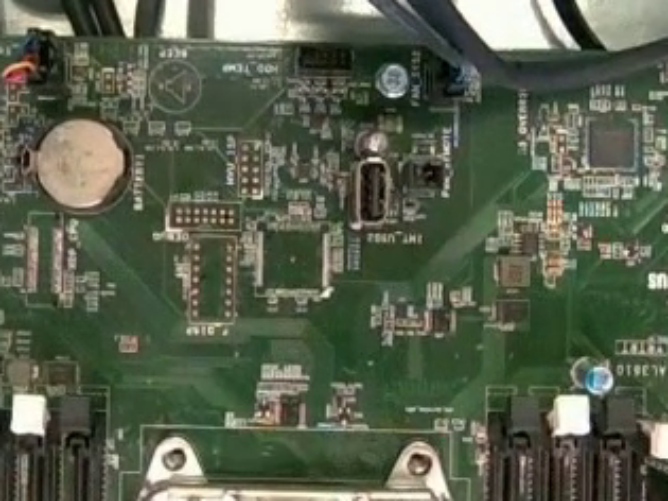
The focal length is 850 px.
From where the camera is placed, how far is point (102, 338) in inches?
7.49

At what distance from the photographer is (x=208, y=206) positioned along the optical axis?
193mm

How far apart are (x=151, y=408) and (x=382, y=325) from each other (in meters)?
0.056

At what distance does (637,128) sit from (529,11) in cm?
4.0

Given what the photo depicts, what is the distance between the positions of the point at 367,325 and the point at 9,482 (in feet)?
0.288

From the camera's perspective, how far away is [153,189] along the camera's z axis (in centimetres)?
19.2

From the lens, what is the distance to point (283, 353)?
7.63 inches

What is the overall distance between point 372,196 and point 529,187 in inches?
1.58

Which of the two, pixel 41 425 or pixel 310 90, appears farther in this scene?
pixel 310 90

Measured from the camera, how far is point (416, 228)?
19.7cm

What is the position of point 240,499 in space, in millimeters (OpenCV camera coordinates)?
(-21, 55, 187)

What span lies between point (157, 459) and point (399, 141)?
9.1 cm

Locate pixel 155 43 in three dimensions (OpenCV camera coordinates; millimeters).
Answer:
(-41, -48, 192)

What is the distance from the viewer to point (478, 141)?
198 mm

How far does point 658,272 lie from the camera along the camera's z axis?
20.2 centimetres

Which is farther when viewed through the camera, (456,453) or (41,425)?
(456,453)

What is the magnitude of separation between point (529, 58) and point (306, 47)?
2.06 inches

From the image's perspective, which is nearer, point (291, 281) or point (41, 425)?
point (41, 425)

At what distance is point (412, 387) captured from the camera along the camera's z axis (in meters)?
0.196

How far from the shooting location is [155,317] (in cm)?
19.1

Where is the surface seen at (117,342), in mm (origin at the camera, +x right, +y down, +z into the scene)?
(-50, 21, 191)
